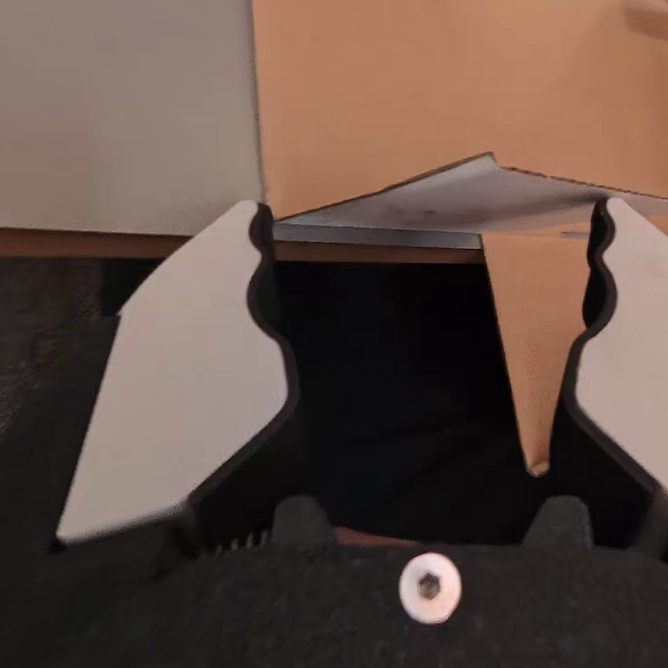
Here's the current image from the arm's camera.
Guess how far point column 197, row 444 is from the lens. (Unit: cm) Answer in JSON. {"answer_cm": 7.5}
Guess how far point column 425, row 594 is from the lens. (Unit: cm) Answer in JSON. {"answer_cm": 5.8}
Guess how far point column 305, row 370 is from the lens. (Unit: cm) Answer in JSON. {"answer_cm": 27.8}
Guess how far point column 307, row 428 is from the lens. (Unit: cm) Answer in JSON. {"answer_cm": 28.6}
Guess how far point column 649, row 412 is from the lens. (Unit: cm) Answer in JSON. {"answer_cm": 6.7}
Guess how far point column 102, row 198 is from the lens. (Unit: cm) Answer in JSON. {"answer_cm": 15.1}
